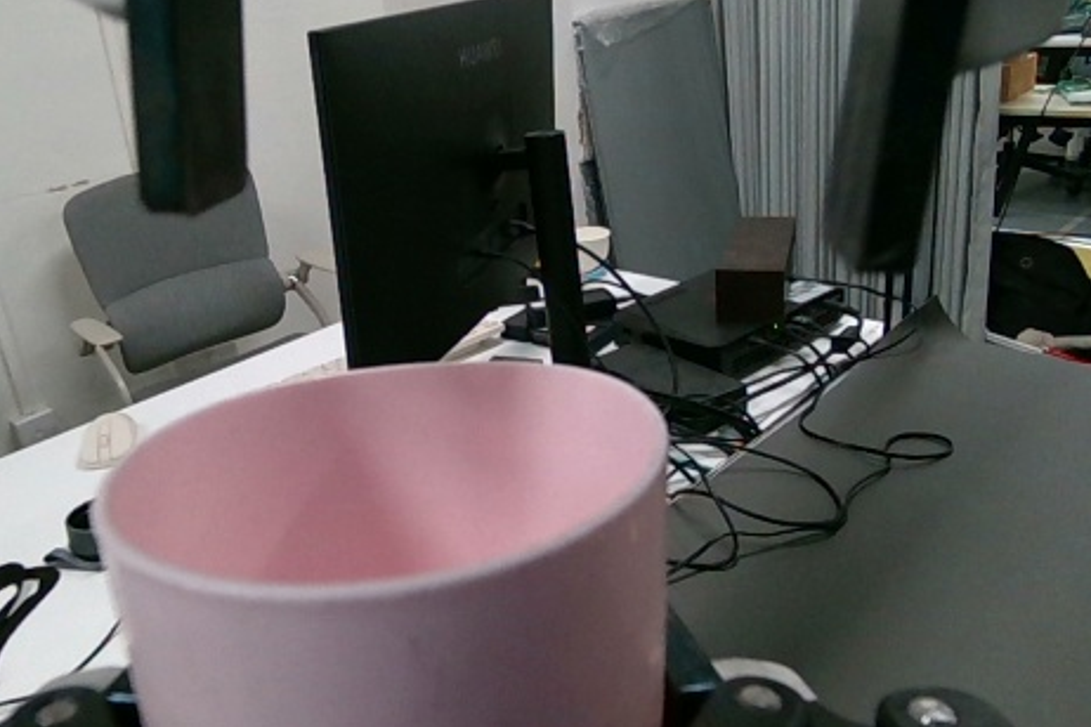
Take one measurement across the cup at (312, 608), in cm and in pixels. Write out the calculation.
True size ≈ 6.1 cm
Edge pixels: (119, 608), (664, 608)
Size in the image = 664 - 119 = 545 px
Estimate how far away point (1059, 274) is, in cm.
235.1
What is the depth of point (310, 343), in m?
1.35
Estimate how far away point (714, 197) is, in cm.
256.0
